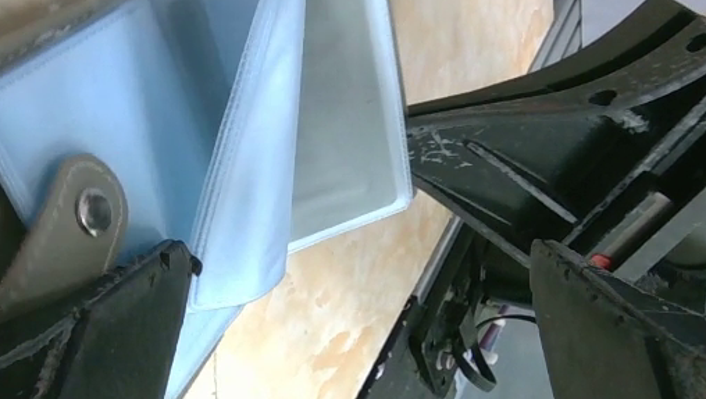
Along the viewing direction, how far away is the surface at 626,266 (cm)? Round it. 21 cm
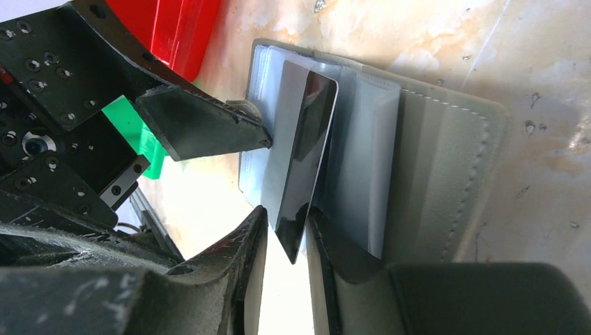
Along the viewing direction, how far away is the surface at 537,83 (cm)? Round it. 8 cm
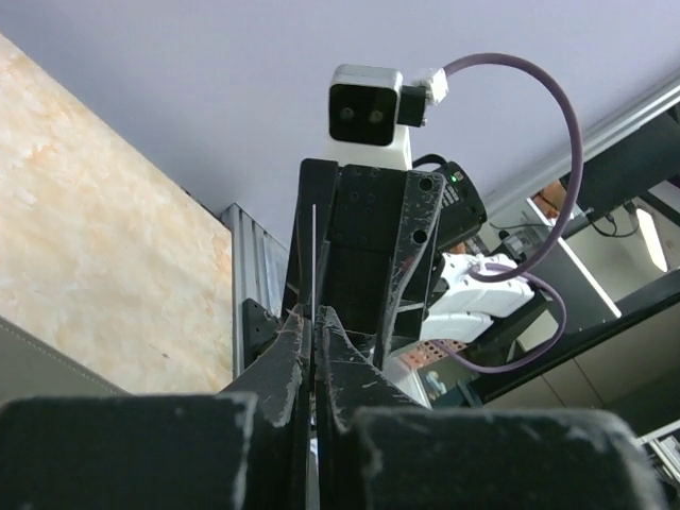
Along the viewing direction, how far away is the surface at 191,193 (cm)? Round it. 69 cm
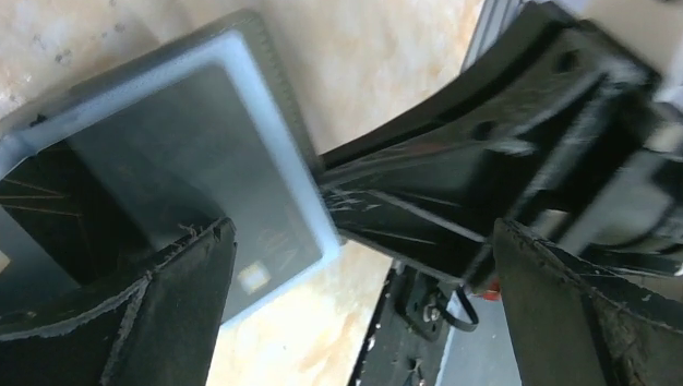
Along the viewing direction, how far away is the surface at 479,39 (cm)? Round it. 43 cm
